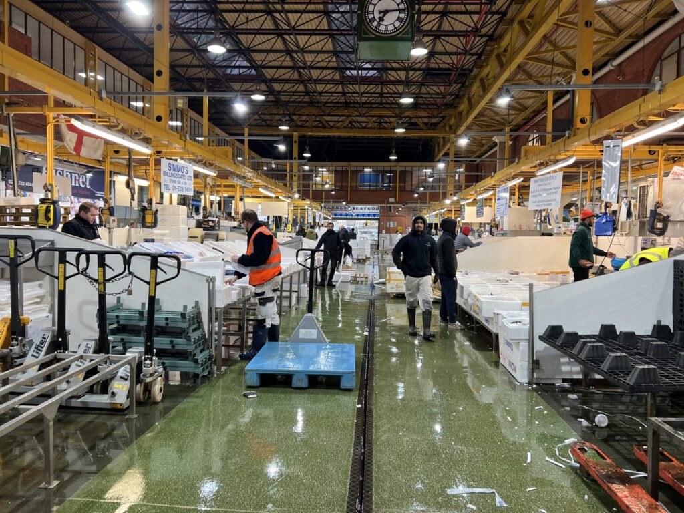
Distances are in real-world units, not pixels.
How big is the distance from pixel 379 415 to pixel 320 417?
0.50 m

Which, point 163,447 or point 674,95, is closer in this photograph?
point 163,447

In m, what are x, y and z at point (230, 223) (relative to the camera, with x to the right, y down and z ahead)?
(-3.50, -1.04, 13.51)

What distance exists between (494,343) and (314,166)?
25.4 m

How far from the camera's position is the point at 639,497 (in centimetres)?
227

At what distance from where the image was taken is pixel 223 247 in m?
7.98

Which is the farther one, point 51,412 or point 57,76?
point 57,76

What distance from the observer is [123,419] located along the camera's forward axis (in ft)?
11.3

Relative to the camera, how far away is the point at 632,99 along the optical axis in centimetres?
1205

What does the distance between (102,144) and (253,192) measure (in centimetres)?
1122

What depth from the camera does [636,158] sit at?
868cm

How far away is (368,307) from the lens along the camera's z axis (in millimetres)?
8781

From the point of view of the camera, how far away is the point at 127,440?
310 cm

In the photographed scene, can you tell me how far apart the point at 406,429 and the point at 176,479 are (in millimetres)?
1698

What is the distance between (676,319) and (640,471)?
1.81m

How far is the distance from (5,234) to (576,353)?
5.28m

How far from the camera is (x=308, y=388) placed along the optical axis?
418 cm

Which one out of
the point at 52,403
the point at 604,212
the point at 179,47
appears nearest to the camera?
the point at 52,403

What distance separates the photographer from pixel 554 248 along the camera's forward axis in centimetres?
903

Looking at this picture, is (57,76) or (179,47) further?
(179,47)

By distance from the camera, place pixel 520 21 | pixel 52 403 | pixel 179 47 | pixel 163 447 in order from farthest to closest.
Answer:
pixel 179 47, pixel 520 21, pixel 163 447, pixel 52 403

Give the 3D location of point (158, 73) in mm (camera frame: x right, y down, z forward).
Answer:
(-3767, -3753, 8820)

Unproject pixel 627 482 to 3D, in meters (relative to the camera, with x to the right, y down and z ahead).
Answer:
(1.62, 1.28, 2.43)
